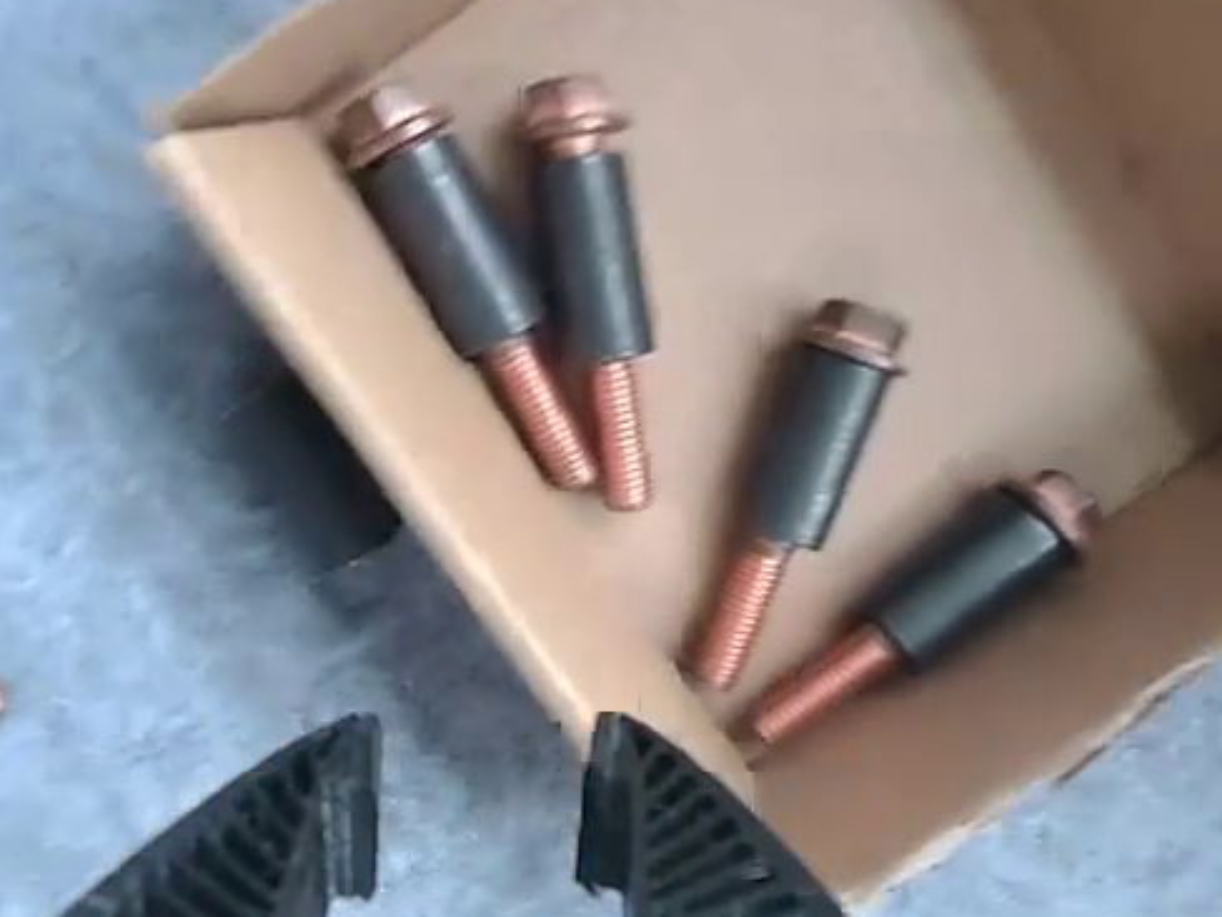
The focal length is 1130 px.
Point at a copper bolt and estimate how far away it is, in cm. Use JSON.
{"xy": [522, 379], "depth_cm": 20.0}
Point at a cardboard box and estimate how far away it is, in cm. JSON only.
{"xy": [960, 129], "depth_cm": 21.1}
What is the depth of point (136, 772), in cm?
21.5
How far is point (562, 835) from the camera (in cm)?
22.7
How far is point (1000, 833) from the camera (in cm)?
23.7
